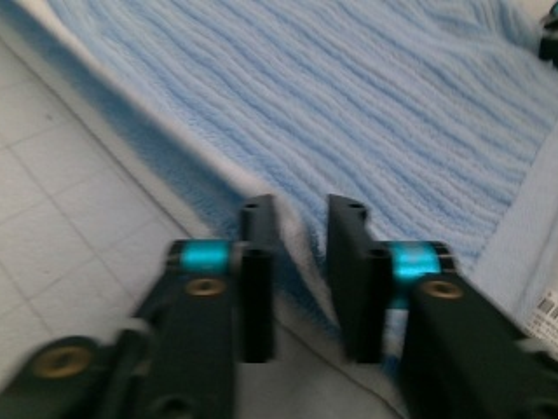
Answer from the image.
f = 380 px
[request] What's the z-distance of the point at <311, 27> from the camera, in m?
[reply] Approximately 0.186 m.
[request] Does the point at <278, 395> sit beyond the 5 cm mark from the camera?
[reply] yes
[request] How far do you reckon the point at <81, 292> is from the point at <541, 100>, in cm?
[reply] I get 24.0 cm.
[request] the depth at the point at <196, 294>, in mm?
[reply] The camera is 66 mm from the point at <196, 294>.
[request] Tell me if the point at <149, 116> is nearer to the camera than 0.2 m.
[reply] yes
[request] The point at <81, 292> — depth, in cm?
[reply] About 9.7 cm from the camera.
